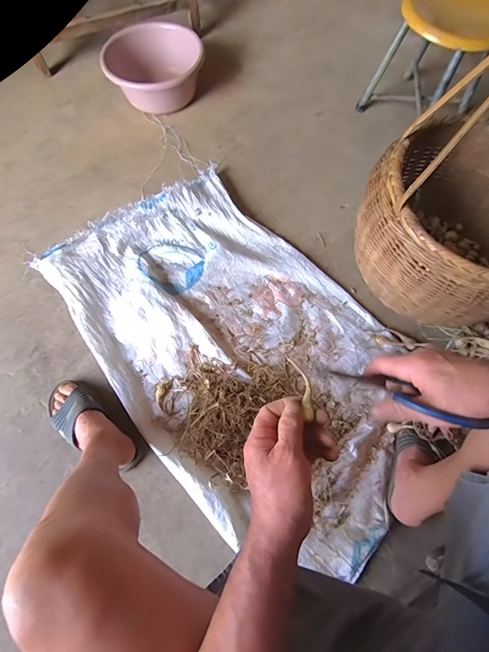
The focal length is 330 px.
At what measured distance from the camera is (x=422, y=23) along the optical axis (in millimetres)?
820

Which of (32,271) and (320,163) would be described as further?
(320,163)

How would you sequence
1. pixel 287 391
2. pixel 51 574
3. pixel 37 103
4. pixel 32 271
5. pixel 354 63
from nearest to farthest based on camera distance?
pixel 51 574
pixel 287 391
pixel 32 271
pixel 37 103
pixel 354 63

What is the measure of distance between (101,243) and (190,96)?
61.7 centimetres

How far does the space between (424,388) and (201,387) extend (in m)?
0.475

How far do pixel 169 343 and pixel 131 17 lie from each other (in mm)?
1163

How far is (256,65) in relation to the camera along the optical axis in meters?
1.181

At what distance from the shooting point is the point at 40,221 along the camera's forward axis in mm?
919

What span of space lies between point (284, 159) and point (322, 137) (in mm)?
159

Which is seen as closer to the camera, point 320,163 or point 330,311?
point 330,311

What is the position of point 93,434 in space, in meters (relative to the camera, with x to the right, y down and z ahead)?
(-0.274, 0.197, 0.598)

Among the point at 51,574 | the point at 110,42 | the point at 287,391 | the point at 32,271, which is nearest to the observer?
the point at 51,574

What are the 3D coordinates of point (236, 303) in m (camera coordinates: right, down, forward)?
(-0.019, -0.058, 0.836)

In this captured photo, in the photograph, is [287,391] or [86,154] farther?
[86,154]

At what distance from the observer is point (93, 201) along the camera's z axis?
0.944 meters

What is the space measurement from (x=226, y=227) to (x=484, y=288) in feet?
1.986

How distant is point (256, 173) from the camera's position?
3.314 ft

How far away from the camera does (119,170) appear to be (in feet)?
3.271

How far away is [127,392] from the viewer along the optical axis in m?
0.732

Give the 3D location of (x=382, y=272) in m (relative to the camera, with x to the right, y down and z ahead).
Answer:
(0.279, -0.109, 0.667)

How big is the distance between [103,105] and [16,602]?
53.59 inches

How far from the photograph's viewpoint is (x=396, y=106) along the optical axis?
1072mm

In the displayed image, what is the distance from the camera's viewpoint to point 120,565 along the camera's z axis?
0.932ft
